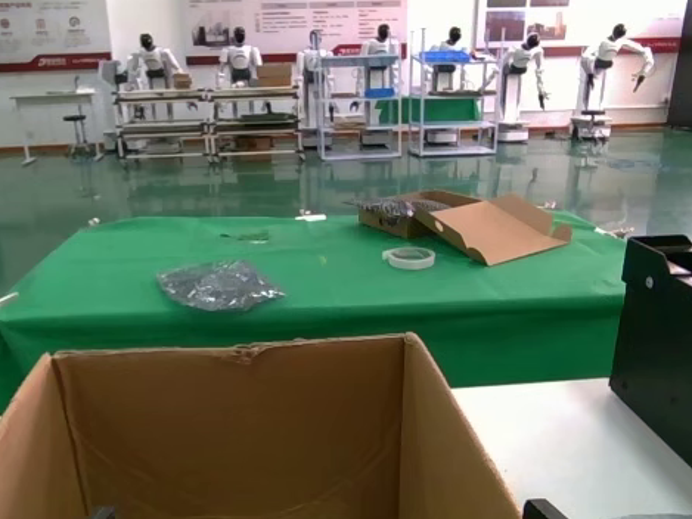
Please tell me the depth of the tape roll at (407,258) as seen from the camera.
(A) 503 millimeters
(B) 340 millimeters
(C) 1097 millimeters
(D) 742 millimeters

(C)

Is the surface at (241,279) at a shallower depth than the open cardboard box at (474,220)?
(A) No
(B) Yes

(B)

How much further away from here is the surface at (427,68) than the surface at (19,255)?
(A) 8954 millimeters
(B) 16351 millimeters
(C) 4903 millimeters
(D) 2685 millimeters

(D)

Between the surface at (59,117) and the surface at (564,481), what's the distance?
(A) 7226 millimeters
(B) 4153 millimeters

(A)

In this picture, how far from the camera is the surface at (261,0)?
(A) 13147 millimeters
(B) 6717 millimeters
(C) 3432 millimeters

(B)

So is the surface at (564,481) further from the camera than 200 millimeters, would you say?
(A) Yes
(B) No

(A)

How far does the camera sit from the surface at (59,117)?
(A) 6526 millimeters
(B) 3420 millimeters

(A)

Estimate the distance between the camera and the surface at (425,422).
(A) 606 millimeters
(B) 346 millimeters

(B)

